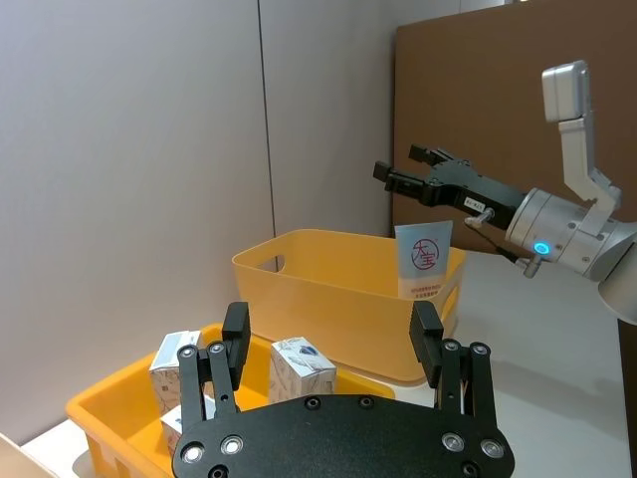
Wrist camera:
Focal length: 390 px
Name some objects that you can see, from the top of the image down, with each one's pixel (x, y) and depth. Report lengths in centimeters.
white squeeze tube: [422, 250], 47.5 cm
yellow plastic basket: [337, 291], 46.0 cm
small white box: [298, 368], 32.6 cm
small white box: [164, 368], 33.7 cm
yellow plastic basket: [118, 415], 37.8 cm
small white box: [171, 421], 27.5 cm

